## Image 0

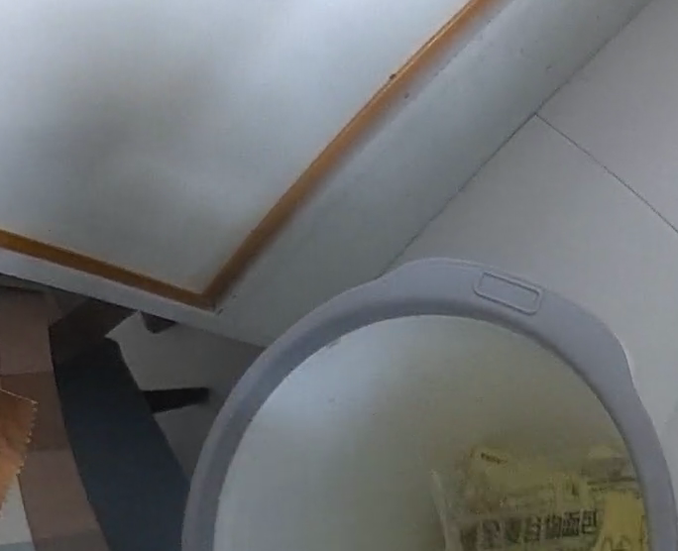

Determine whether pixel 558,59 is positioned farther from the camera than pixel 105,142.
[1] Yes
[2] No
[1] Yes

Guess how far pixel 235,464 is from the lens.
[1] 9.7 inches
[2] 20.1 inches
[1] 9.7 inches

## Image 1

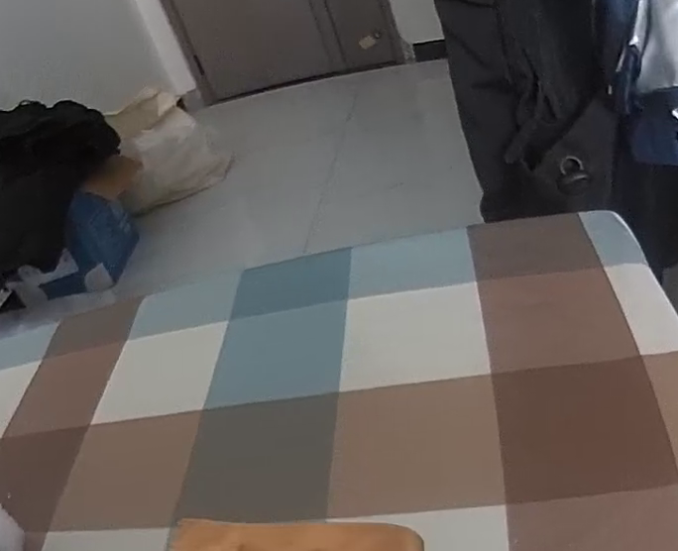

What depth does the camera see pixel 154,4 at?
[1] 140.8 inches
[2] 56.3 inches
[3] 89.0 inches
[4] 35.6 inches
[3] 89.0 inches

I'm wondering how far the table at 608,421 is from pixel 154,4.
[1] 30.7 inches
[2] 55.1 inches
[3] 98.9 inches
[3] 98.9 inches

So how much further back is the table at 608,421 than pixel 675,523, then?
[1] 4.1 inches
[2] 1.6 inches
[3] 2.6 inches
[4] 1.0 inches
[2] 1.6 inches

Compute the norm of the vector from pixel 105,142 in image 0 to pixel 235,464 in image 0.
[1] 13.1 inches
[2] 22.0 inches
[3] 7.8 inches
[3] 7.8 inches

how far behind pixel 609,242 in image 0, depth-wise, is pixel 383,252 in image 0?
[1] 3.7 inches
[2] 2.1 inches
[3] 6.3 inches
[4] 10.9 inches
[1] 3.7 inches

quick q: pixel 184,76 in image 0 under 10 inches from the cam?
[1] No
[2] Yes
[1] No

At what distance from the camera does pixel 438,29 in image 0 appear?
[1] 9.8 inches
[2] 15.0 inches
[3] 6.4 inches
[2] 15.0 inches

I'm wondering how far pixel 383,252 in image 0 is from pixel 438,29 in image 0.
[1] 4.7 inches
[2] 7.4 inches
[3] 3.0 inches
[2] 7.4 inches

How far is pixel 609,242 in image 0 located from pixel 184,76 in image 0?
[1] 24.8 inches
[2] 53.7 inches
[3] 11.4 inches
[3] 11.4 inches

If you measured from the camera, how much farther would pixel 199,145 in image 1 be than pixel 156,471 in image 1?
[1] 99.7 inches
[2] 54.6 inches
[2] 54.6 inches

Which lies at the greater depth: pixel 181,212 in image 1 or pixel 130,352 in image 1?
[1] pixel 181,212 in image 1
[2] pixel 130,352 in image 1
[1] pixel 181,212 in image 1

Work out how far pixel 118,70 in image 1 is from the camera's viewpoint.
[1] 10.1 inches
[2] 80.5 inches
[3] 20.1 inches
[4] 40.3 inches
[2] 80.5 inches

